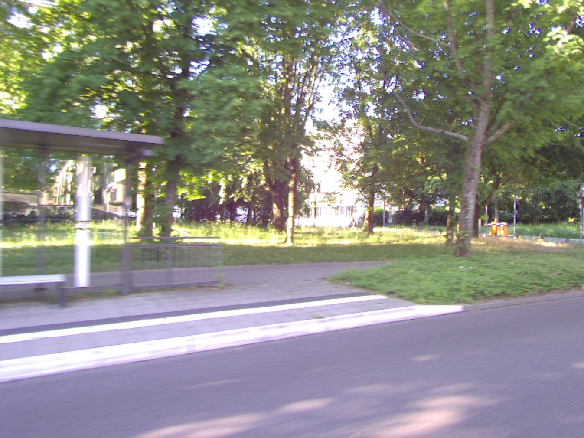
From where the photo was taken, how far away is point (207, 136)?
9.31 m

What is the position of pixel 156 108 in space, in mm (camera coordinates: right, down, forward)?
(-3539, -2765, 10865)

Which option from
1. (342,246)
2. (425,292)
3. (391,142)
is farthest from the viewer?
(342,246)

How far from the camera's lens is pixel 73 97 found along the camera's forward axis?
9405 millimetres

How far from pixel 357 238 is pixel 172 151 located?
1236cm

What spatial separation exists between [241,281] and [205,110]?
356 centimetres

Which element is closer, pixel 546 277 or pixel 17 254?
pixel 546 277

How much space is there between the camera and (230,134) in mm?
9204

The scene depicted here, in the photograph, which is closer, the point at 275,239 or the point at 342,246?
the point at 342,246

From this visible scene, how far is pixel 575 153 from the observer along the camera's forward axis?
2219 cm

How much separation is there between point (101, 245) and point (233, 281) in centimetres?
768

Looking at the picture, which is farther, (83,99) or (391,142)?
(391,142)

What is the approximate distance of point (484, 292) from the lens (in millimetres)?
8551

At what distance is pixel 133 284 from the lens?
731cm

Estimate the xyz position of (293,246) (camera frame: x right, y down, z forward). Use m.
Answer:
(0.04, 1.01, 16.10)

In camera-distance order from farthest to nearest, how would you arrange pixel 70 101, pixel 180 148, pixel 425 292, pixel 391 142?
pixel 391 142, pixel 180 148, pixel 70 101, pixel 425 292

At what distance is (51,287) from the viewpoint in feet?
23.8

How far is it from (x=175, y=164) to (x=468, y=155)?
298 inches

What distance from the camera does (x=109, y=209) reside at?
39647mm

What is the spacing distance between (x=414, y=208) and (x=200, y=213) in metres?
27.2

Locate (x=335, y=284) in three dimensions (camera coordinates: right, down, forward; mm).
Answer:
(858, 1254, 8620)

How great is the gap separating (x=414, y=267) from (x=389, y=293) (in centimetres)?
166

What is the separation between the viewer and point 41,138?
229 inches
